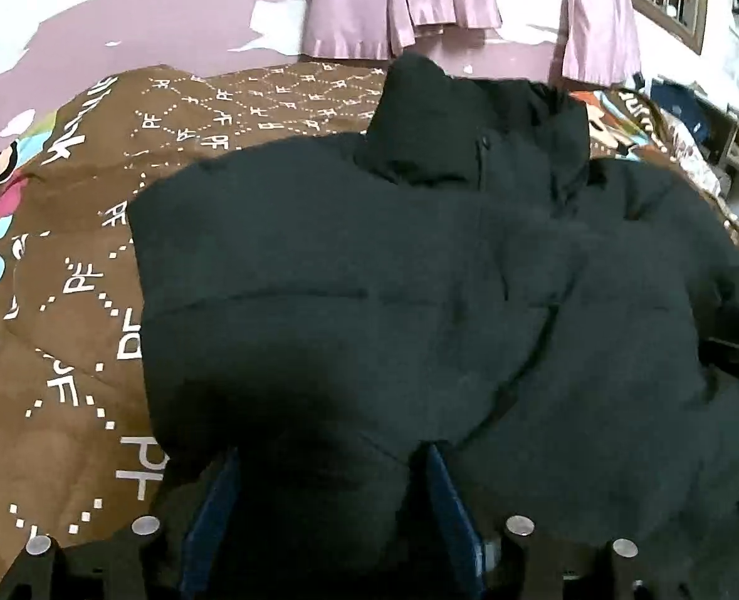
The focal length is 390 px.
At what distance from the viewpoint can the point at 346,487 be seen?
10.4 centimetres

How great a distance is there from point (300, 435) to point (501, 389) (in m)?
0.08

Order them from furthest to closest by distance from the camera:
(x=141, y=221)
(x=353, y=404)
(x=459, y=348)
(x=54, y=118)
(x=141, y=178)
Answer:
1. (x=54, y=118)
2. (x=141, y=178)
3. (x=141, y=221)
4. (x=459, y=348)
5. (x=353, y=404)

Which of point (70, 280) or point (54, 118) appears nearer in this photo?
point (70, 280)

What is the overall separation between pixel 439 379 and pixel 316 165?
163mm

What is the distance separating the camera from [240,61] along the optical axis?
753 millimetres

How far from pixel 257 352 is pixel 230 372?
11 mm

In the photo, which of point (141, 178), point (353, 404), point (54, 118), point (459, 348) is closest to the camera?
point (353, 404)

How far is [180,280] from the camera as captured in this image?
6.15 inches

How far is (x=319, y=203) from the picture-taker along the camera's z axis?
0.20 m

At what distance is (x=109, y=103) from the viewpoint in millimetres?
454

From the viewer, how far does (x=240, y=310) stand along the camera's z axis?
0.14 m

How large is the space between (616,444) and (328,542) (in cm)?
11.3

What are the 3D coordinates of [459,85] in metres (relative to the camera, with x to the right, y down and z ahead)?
(0.091, -0.210, 0.325)

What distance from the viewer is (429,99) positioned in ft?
0.83

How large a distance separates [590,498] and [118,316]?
237mm

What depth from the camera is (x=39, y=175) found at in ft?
1.23

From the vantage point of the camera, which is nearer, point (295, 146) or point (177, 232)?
point (177, 232)

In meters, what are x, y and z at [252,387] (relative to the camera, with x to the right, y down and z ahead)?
(-0.039, 0.029, 0.120)

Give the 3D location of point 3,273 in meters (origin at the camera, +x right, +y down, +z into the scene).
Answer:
(-0.379, -0.046, 0.266)

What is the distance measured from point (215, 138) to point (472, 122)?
0.765ft

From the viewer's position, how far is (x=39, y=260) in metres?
0.22

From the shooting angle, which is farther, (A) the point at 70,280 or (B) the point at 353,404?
(A) the point at 70,280
